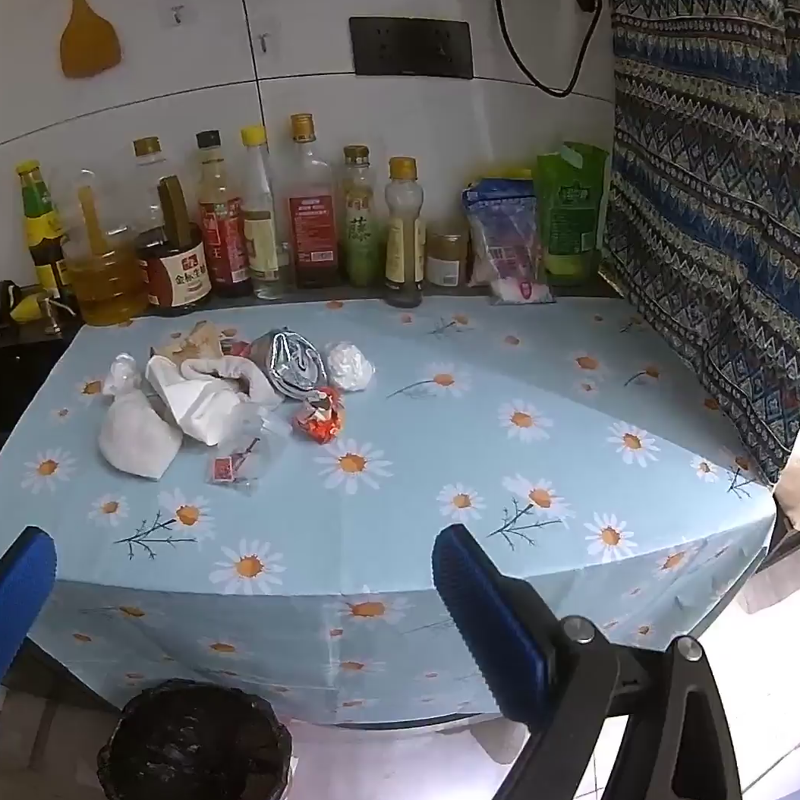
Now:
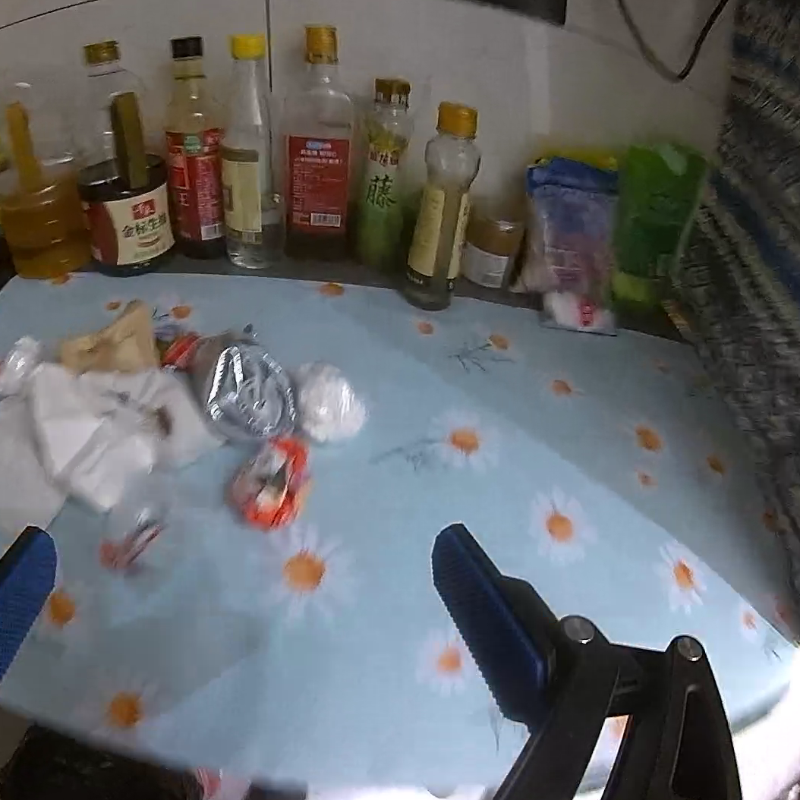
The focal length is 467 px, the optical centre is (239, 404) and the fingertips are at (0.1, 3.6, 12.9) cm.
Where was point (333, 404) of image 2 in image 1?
[350, 361]
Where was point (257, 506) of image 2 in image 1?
[315, 419]
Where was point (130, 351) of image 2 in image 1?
[208, 350]
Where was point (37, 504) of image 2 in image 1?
[161, 450]
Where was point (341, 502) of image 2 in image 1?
[367, 423]
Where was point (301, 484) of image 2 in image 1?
[339, 410]
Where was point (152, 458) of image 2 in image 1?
[239, 408]
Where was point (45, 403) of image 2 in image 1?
[162, 378]
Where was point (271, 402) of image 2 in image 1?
[310, 367]
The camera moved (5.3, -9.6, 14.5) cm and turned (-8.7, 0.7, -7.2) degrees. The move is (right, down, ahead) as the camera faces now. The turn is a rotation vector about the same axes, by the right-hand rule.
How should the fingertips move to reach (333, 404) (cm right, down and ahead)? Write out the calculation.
In image 1: (350, 361)
Lens distortion: small
Corrected for the turn = (350, 361) rotated by (8.7, -0.7, 7.2) degrees = (356, 303)
Shift in y = 303 - 404 = -101 px
Pixels from centre = 303 - 404 = -101 px
Depth = (focal length * move down - pixels from centre * move ahead) / shift = (467 * (-9.6) - (-101) * 14.5) / (-101) = (-4483.2 - (-1464.5)) / (-101) = -3018.7 / (-101) = 29.9 cm
Right of the camera = (x - centre x) * depth / focal length = (333 - 239) * 29.9 / 467 = 6.0 cm
Down from the camera = (y - centre y) * depth / focal length = (404 - 404) * 29.9 / 467 = 0.0 cm
Offset = (right, down, depth) - fingertips = (6.0, 0.0, 29.9) - (0.1, 3.6, 12.9) = (5.9, -3.6, 17.0) cm
Would closing now pinch that exact spot? no
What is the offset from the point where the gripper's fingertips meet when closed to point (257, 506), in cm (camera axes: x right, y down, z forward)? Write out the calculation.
In image 1: (315, 419)
Lens distortion: small
Corrected for the turn = (315, 419) rotated by (8.7, -0.7, 7.2) degrees = (312, 357)
Shift in y = 357 - 506 = -149 px
Pixels from centre = 357 - 404 = -47 px
Depth = (focal length * move down - pixels from centre * move ahead) / shift = (467 * (-9.6) - (-47) * 14.5) / (-149) = (-4483.2 - (-681.5)) / (-149) = -3801.7 / (-149) = 25.5 cm
Right of the camera = (x - centre x) * depth / focal length = (257 - 239) * 25.5 / 467 = 1.0 cm
Down from the camera = (y - centre y) * depth / focal length = (506 - 404) * 25.5 / 467 = 5.6 cm
Offset = (right, down, depth) - fingertips = (1.0, 5.6, 25.5) - (0.1, 3.6, 12.9) = (0.9, 2.0, 12.6) cm
Would closing now pinch that exact spot? no
